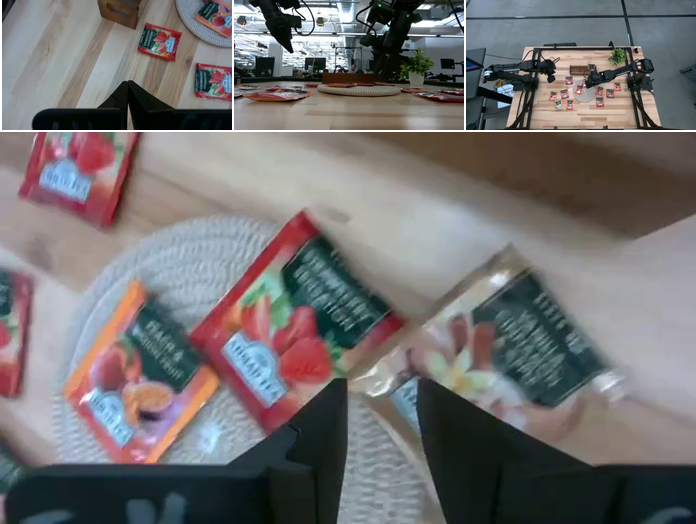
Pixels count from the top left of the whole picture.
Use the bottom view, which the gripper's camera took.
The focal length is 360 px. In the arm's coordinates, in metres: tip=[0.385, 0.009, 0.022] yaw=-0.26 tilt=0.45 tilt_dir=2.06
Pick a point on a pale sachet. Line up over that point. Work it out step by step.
Pale sachet: at (511, 350)
Going straight down, the gripper lands at: (398, 376)
Offset right in the picture ≈ 0.040 m
Offset up in the picture ≈ 0.010 m
Picture right, in the arm's axes = (cos(yaw), sin(yaw)) = (cos(-0.26), sin(-0.26)) = (0.966, -0.257)
Picture up, in the arm's axes = (-sin(yaw), cos(yaw)) = (0.257, 0.966)
Move = offset right · picture right + offset up · picture up = 0.040 · (0.966, -0.257) + 0.010 · (0.257, 0.966) = (0.041, -0.001) m
Target = tip + move = (0.385, 0.009) + (0.041, -0.001) = (0.426, 0.008) m
Distance to move = √(0.041² + (-0.001)²) = 0.041 m
Lined up before moving (within 0.02 m)? 0.041 ≥ 0.02, so no
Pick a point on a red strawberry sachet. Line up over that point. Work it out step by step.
Red strawberry sachet: at (294, 333)
Going straight down, the gripper lands at: (398, 376)
Offset right in the picture ≈ -0.039 m
Offset up in the picture ≈ 0.015 m
Picture right, in the arm's axes = (cos(yaw), sin(yaw)) = (cos(-0.26), sin(-0.26)) = (0.966, -0.257)
Picture up, in the arm's axes = (-sin(yaw), cos(yaw)) = (0.257, 0.966)
Move = offset right · picture right + offset up · picture up = -0.039 · (0.966, -0.257) + 0.015 · (0.257, 0.966) = (-0.034, 0.025) m
Target = tip + move = (0.385, 0.009) + (-0.034, 0.025) = (0.351, 0.034) m
Distance to move = √((-0.034)² + 0.025²) = 0.042 m
Lined up before moving (within 0.02 m)? 0.042 ≥ 0.02, so no
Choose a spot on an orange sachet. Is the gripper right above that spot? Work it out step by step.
Orange sachet: at (136, 388)
Going straight down, the gripper lands at: (398, 376)
Offset right in the picture ≈ -0.121 m
Offset up in the picture ≈ -0.012 m
Picture right, in the arm's axes = (cos(yaw), sin(yaw)) = (cos(-0.26), sin(-0.26)) = (0.966, -0.257)
Picture up, in the arm's axes = (-sin(yaw), cos(yaw)) = (0.257, 0.966)
Move = offset right · picture right + offset up · picture up = -0.121 · (0.966, -0.257) + (-0.012) · (0.257, 0.966) = (-0.120, 0.020) m
Target = tip + move = (0.385, 0.009) + (-0.120, 0.020) = (0.265, 0.029) m
Distance to move = √((-0.120)² + 0.020²) = 0.122 m
Lined up (within 0.02 m)? 0.122 ≥ 0.02, so no
